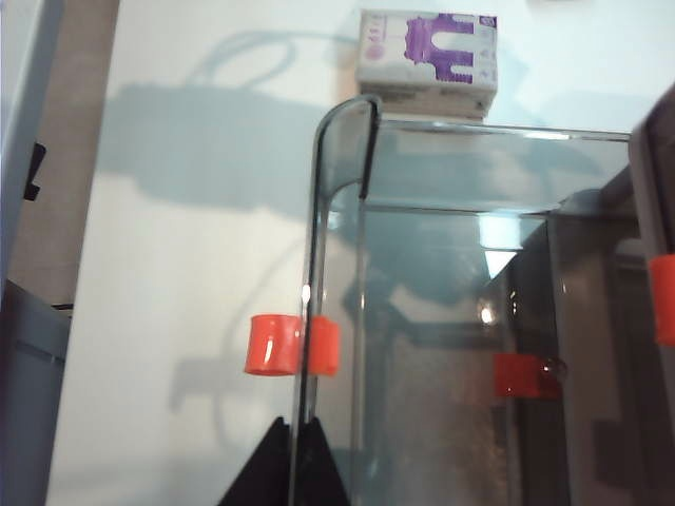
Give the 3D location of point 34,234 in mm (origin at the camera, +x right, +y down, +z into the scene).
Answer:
(-822, -45, 1280)

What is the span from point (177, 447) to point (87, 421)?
45 millimetres

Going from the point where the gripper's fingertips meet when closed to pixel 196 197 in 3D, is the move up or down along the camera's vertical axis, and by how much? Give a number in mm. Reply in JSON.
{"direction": "up", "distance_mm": 66}

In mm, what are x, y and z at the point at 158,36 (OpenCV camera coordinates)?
(-117, -136, 305)

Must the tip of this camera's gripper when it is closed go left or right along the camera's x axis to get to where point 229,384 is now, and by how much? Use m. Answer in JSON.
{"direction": "left", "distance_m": 0.045}

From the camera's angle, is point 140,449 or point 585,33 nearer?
point 140,449

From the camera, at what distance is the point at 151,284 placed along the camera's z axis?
0.803ft

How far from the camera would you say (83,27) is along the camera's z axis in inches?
60.17

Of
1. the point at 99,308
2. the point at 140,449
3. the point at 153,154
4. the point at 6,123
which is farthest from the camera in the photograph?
the point at 6,123

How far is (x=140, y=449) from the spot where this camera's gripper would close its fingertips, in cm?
15.5

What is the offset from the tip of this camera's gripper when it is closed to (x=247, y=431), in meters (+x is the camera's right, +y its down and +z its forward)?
(-0.034, 0.044, 0.121)

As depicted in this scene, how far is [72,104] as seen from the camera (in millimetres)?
1422

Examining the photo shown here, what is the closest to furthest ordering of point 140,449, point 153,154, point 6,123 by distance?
point 140,449, point 153,154, point 6,123

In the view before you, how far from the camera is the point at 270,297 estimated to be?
23.9 centimetres

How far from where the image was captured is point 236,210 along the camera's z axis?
25.8 cm

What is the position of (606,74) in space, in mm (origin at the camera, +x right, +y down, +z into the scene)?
(154, -103, 281)

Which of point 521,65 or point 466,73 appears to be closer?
point 466,73

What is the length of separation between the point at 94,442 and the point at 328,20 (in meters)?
0.27

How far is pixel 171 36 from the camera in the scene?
30.5 cm

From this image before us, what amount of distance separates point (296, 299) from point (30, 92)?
0.807 feet

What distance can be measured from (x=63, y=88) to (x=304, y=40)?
145.5 centimetres

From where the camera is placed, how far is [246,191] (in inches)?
10.32

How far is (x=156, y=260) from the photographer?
24.9cm

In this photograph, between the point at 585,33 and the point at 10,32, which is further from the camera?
the point at 10,32

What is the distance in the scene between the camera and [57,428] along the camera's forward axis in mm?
219

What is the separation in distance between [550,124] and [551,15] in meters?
0.08

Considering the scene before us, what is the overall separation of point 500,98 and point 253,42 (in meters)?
0.15
